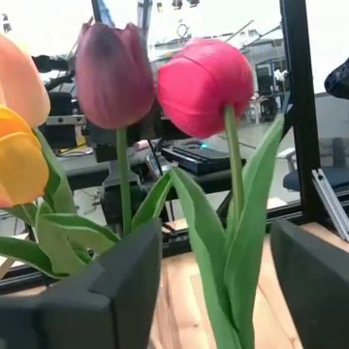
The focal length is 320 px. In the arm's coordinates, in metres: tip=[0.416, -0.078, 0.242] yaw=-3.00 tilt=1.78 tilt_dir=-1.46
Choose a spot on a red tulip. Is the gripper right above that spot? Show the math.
Red tulip: pixel (204, 85)
Going straight down, the gripper lands at: (232, 326)
Gap right in the picture ≈ 0.004 m
Gap up in the picture ≈ 0.022 m
Picture right, in the arm's axes = (cos(yaw), sin(yaw)) = (cos(-3.00), sin(-3.00)) = (-0.990, -0.141)
Picture up, in the arm's axes = (-sin(yaw), cos(yaw)) = (0.141, -0.990)
Move = gap right × picture right + gap up × picture up = 0.004 × (-0.990, -0.141) + 0.022 × (0.141, -0.990) = (-0.001, -0.022) m
New position = tip + move = (0.416, -0.078) + (-0.001, -0.022) = (0.415, -0.100) m
Length of the move = √((-0.001)² + (-0.022)²) = 0.022 m
Lined up (within 0.02 m)? 0.022 ≥ 0.02, so no
